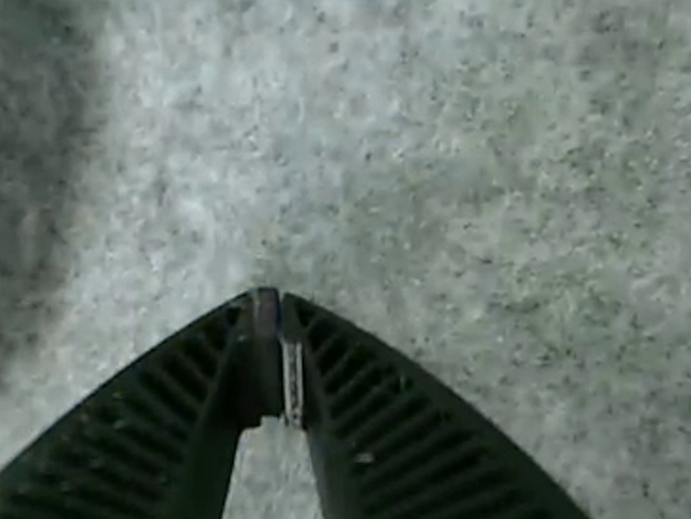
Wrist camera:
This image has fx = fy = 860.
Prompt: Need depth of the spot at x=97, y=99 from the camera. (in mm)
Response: Maybe 124 mm.

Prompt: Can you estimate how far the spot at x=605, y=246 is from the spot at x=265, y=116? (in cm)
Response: Roughly 5.7 cm.

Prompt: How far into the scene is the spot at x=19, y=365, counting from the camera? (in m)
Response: Close to 0.132 m.

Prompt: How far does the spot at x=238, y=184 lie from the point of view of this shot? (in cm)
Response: Depth: 12.9 cm.

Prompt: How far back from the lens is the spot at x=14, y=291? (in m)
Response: Its depth is about 0.129 m.

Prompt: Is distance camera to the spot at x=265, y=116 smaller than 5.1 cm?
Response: Nope

